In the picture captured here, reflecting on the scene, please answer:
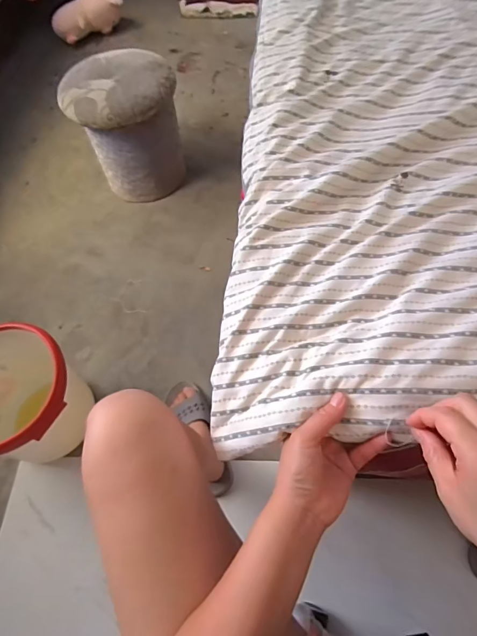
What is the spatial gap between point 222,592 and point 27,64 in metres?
2.07

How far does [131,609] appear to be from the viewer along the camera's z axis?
0.36 metres

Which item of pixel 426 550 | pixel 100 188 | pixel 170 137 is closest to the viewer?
pixel 426 550

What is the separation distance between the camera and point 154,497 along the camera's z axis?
37.2cm

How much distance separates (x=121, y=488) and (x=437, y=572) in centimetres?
61.7

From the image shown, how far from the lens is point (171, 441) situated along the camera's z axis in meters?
0.40

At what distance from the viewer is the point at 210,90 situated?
1.62 m

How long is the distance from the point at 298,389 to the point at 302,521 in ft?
0.38

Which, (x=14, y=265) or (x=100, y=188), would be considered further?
(x=100, y=188)

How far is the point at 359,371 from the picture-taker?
1.211ft

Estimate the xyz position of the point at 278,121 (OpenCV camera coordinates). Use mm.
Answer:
(60, -296, 580)

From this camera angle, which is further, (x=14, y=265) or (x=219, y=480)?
(x=14, y=265)

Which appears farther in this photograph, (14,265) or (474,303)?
(14,265)

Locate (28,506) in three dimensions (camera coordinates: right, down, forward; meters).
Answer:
(-0.451, 0.403, 0.827)

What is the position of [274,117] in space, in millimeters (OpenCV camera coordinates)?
(55, -306, 589)

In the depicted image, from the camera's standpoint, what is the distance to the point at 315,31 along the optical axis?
2.299 ft

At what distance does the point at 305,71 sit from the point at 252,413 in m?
0.57

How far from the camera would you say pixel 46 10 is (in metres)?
1.73

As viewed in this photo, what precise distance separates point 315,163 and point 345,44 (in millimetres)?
331

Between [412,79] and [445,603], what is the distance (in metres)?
0.88

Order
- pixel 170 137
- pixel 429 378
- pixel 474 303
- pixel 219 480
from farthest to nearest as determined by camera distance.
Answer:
1. pixel 170 137
2. pixel 219 480
3. pixel 474 303
4. pixel 429 378

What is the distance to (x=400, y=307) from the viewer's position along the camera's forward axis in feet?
1.33

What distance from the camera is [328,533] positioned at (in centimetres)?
80.5
